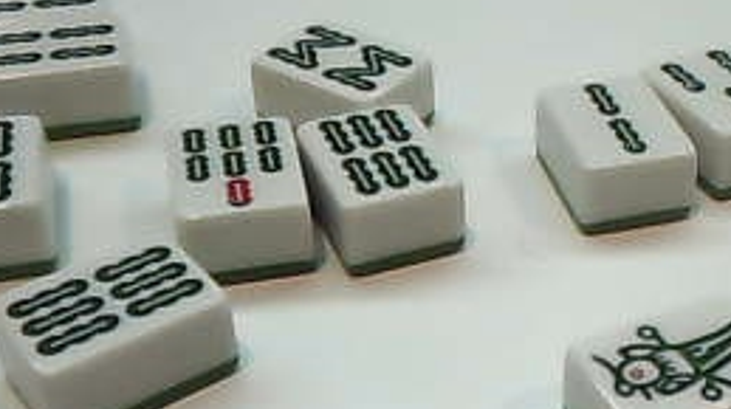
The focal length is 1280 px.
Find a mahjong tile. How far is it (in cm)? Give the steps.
Pixel: (119, 337)
Endpoints: (9, 383), (225, 290)
Span in the image = sqrt((225 - 9)**2 + (383 - 290)**2) = 235 px
Physical span ~ 4.8 cm
Distance from the camera = focal length * physical span / span in the image = 1280 * 4.8 / 235 = 26.1 cm
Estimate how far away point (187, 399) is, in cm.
28.9
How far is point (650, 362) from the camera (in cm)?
27.0
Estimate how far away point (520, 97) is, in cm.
39.9
